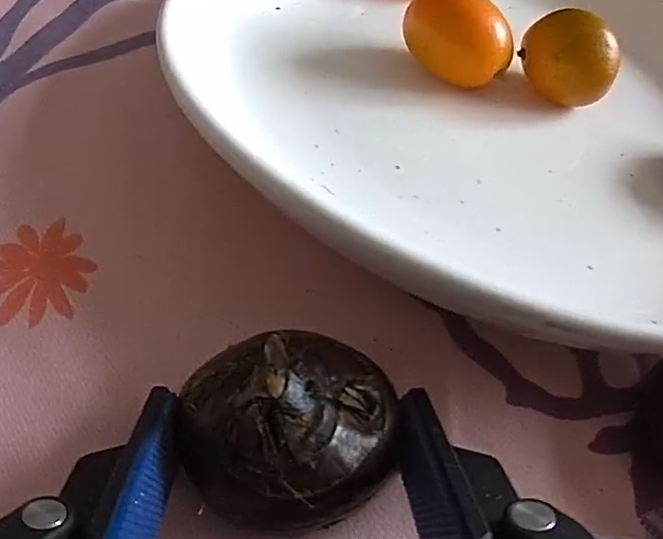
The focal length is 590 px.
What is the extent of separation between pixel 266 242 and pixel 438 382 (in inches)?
2.31

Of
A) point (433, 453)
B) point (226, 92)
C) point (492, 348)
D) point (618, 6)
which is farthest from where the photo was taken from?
point (618, 6)

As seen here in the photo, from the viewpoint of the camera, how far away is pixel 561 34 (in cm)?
18.9

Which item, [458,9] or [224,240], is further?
[458,9]

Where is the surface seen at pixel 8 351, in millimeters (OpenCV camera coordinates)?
(-79, 21, 128)

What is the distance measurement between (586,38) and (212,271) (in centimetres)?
15.4

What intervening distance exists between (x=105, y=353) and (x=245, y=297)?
0.038m

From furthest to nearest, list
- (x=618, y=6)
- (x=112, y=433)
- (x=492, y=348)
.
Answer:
(x=618, y=6), (x=492, y=348), (x=112, y=433)

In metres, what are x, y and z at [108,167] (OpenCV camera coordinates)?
(-0.068, -0.031, 0.168)

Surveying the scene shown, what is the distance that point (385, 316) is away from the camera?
0.483 ft

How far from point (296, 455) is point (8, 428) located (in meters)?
0.071

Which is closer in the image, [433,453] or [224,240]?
[433,453]

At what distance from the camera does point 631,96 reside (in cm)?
22.6

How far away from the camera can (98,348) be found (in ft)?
0.433

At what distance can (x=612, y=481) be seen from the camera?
126 mm

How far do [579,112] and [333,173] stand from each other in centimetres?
11.3

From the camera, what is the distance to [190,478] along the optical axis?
10.7 centimetres

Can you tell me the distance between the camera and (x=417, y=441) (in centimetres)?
10.4

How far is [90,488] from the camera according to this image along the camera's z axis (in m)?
0.084

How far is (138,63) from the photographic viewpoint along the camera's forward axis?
0.202 metres

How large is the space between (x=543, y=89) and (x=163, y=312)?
0.519 ft

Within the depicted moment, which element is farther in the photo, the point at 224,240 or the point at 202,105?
the point at 224,240

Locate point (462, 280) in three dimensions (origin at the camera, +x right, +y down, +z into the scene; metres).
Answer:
(0.024, 0.002, 0.106)
